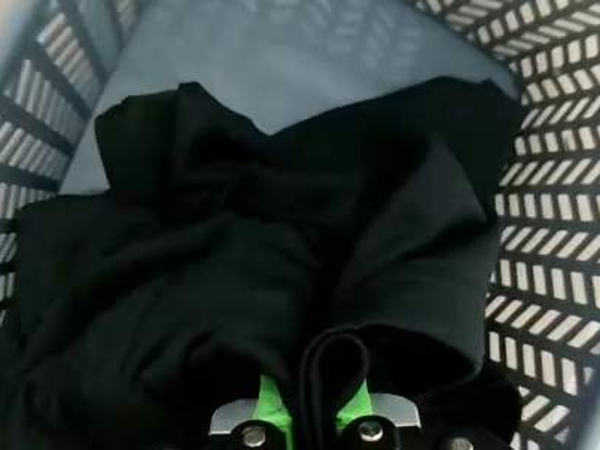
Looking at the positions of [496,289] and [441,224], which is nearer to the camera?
[441,224]

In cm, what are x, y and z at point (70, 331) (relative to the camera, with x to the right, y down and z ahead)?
(-7.8, 3.5, 17.0)

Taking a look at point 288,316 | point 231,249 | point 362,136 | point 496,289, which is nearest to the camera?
point 288,316

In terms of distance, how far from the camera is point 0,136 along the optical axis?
0.138 metres

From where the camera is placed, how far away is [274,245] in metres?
0.161

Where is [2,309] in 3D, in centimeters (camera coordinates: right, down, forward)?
(-12.4, 3.3, 20.0)

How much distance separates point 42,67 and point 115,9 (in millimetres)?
57

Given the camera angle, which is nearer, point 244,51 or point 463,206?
point 463,206

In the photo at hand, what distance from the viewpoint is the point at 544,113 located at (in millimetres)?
260

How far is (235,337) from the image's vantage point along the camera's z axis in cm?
13.1

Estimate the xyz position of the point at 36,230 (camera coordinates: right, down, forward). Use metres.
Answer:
(-0.094, 0.001, 0.179)

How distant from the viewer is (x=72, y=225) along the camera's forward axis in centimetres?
18.0

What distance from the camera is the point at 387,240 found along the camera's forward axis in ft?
0.498

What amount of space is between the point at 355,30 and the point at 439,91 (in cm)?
5.6

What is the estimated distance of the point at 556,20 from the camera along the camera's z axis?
0.223 m

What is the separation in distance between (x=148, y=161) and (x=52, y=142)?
0.136 feet

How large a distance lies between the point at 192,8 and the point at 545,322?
21.5 centimetres

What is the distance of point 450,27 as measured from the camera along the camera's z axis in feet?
0.895

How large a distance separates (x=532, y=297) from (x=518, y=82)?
0.429 ft

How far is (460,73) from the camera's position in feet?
0.912

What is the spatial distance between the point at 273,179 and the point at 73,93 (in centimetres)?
8.7

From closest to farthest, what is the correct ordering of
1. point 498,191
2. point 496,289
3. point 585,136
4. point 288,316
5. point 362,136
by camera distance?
point 288,316, point 362,136, point 585,136, point 496,289, point 498,191

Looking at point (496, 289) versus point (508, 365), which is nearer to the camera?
point (508, 365)
